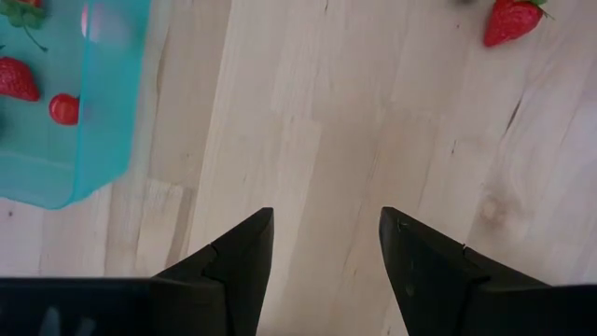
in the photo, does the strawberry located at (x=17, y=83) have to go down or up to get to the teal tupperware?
down
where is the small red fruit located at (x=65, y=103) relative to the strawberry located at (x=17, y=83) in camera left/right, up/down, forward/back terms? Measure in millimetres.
right 43, down 17 and back 4
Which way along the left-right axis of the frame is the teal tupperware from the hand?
left
